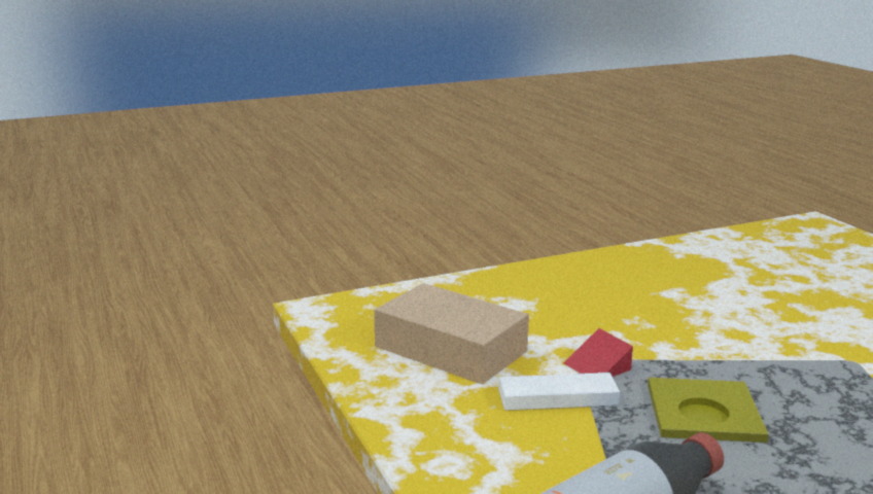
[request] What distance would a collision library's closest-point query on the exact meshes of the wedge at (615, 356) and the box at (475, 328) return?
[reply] 39 mm
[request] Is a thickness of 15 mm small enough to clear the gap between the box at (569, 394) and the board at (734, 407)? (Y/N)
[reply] Y
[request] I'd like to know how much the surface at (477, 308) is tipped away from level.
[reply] 0°
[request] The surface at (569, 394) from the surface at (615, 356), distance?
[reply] 80 mm
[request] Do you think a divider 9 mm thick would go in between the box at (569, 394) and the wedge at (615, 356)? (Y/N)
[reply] N
